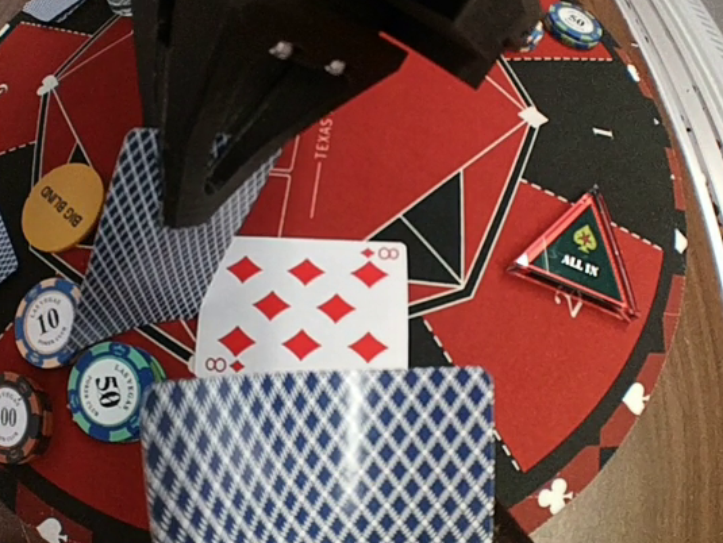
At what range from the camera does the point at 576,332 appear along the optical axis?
18.6 cm

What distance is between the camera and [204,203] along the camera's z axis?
12.3cm

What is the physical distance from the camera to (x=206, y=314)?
178 millimetres

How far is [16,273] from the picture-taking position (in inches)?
6.98

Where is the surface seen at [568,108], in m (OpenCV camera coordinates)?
(0.119, -0.093, 0.232)

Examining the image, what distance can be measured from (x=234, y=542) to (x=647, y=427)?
0.643ft

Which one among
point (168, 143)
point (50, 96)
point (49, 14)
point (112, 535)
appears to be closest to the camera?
point (168, 143)

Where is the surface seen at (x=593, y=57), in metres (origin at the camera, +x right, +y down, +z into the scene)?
(0.154, -0.141, 0.252)

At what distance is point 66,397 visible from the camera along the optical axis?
161 millimetres

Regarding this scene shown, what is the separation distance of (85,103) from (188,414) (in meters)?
0.237

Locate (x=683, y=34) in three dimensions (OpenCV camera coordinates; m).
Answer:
(0.271, -0.199, 0.281)

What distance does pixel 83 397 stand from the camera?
0.153m

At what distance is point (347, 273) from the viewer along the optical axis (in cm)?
18.8

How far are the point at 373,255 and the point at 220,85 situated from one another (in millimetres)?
119

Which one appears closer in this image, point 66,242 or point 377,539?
point 377,539

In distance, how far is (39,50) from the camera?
0.752 feet

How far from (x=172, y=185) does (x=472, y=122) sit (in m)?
0.164

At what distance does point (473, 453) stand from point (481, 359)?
0.388 ft

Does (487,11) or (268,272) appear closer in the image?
(487,11)

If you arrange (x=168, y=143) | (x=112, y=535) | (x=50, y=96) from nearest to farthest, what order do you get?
(x=168, y=143)
(x=112, y=535)
(x=50, y=96)

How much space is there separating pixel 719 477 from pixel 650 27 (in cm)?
32.5

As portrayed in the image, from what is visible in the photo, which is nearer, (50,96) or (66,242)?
(66,242)

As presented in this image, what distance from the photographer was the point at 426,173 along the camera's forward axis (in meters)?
0.209
